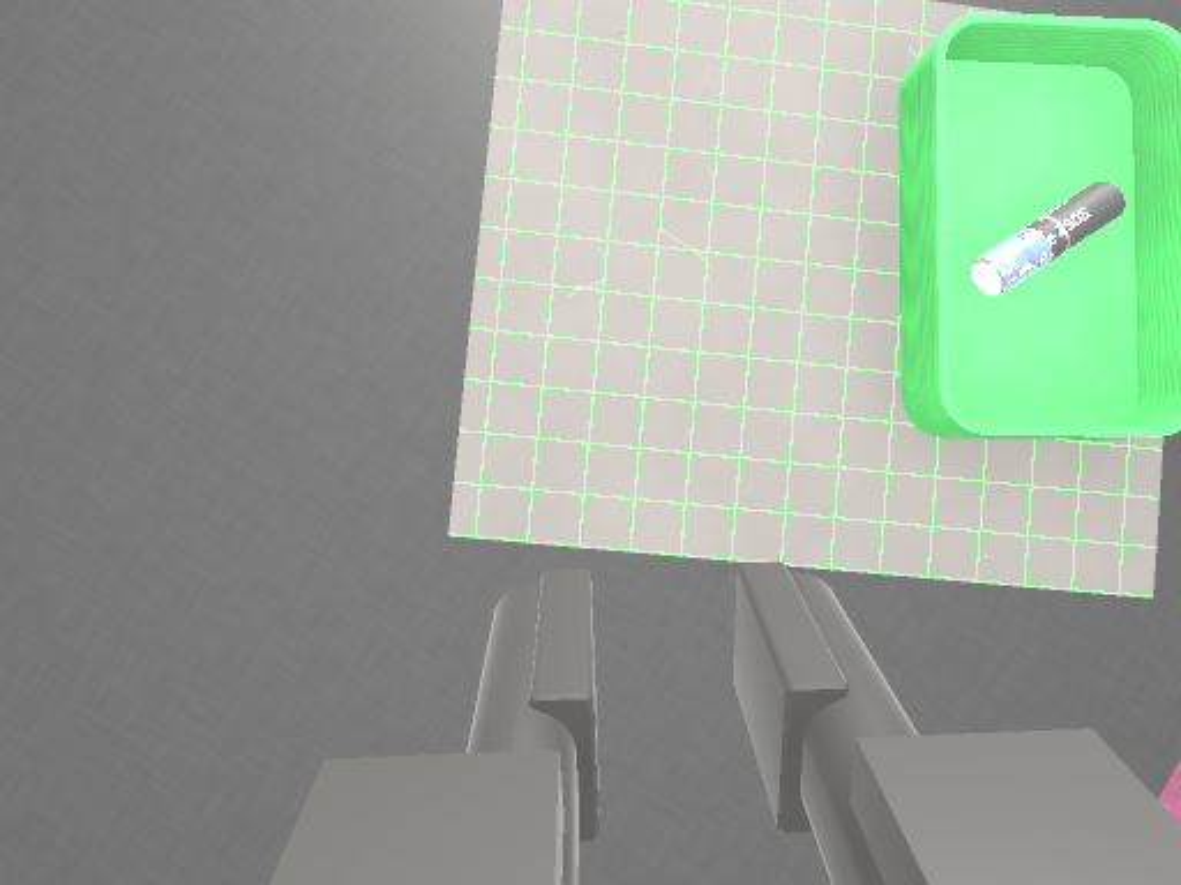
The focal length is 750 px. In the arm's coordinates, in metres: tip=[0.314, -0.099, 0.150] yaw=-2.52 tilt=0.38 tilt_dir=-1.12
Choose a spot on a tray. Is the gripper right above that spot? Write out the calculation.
Tray: at (1006, 174)
Going straight down, the gripper lands at: (585, 527)
Gap right in the picture ≈ 0.193 m
Gap up in the picture ≈ 0.147 m
Picture right, in the arm's axes = (cos(yaw), sin(yaw)) = (cos(-2.52), sin(-2.52)) = (-0.813, -0.582)
Picture up, in the arm's axes = (-sin(yaw), cos(yaw)) = (0.582, -0.813)
Move = gap right · picture right + gap up · picture up = 0.193 · (-0.813, -0.582) + 0.147 · (0.582, -0.813) = (-0.071, -0.232) m
Target = tip + move = (0.314, -0.099) + (-0.071, -0.232) = (0.243, -0.331) m
Distance to move = √((-0.071)² + (-0.232)²) = 0.243 m
Lined up (within 0.02 m)? 0.243 ≥ 0.02, so no
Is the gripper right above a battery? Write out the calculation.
Battery: at (1048, 238)
Going straight down, the gripper lands at: (585, 527)
Gap right in the picture ≈ 0.196 m
Gap up in the picture ≈ 0.113 m
Picture right, in the arm's axes = (cos(yaw), sin(yaw)) = (cos(-2.52), sin(-2.52)) = (-0.813, -0.582)
Picture up, in the arm's axes = (-sin(yaw), cos(yaw)) = (0.582, -0.813)
Move = gap right · picture right + gap up · picture up = 0.196 · (-0.813, -0.582) + 0.113 · (0.582, -0.813) = (-0.094, -0.206) m
Target = tip + move = (0.314, -0.099) + (-0.094, -0.206) = (0.220, -0.305) m
Distance to move = √((-0.094)² + (-0.206)²) = 0.226 m
Lined up (within 0.02 m)? 0.226 ≥ 0.02, so no
